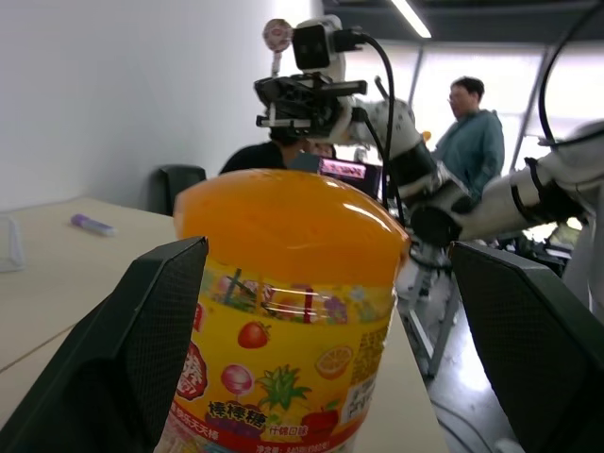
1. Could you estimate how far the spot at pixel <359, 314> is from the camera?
Around 17.2 cm
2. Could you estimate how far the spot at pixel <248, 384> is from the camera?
Around 17.0 cm
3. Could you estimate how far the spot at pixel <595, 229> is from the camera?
Around 33.4 cm
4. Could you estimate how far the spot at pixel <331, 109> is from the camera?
Around 37.0 cm
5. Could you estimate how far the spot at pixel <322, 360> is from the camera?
Around 17.0 cm
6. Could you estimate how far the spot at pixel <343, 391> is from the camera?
Around 17.8 cm
